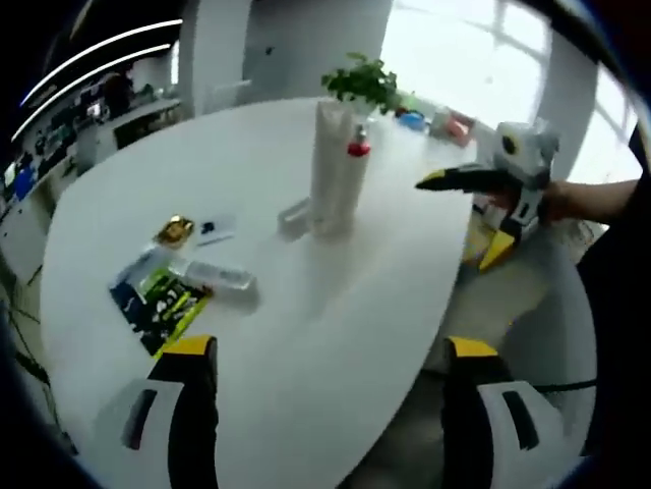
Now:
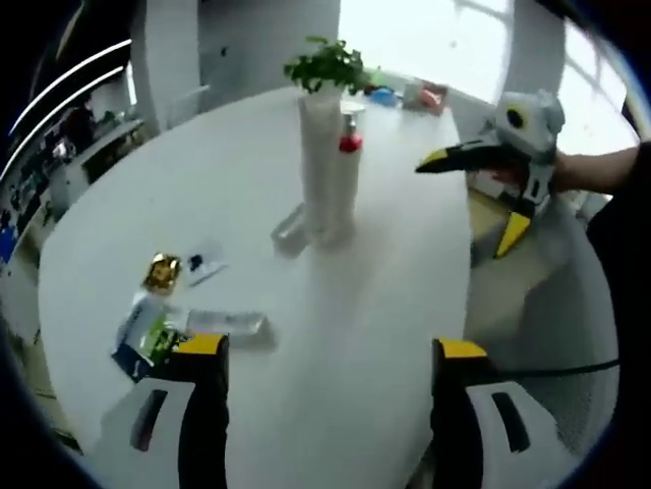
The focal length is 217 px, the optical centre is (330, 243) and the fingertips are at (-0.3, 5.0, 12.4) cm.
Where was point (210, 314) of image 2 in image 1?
[207, 266]
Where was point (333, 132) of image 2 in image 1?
[343, 138]
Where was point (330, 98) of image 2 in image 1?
[345, 107]
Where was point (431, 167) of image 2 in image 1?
[429, 184]
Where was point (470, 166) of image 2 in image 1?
[468, 187]
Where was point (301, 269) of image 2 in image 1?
[297, 251]
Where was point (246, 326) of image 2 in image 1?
[237, 282]
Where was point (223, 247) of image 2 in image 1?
[235, 219]
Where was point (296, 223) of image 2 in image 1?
[301, 211]
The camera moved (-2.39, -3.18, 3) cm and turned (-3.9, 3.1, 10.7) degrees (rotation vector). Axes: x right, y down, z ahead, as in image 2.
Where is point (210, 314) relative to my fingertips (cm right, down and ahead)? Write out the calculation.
Match in image 1: (207, 266)
Lens distortion: too large to triangulate
Depth ≈ 18.2 cm
Right of the camera ≈ -11.9 cm
Down from the camera ≈ 7.0 cm
Offset = (right, down, depth) − fingertips = (-11.9, 7.0, 18.2) − (-0.3, 5.0, 12.4) = (-11.6, 2.0, 5.8) cm
Would closing now pinch that exact spot? no
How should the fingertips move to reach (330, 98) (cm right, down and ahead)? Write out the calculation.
Match in image 1: (345, 107)
Lens distortion: too large to triangulate
Depth ≈ 16.0 cm
Right of the camera ≈ -0.1 cm
Down from the camera ≈ -12.8 cm
Offset = (right, down, depth) − fingertips = (-0.1, -12.8, 16.0) − (-0.3, 5.0, 12.4) = (0.2, -17.8, 3.6) cm
Would closing now pinch that exact spot? no
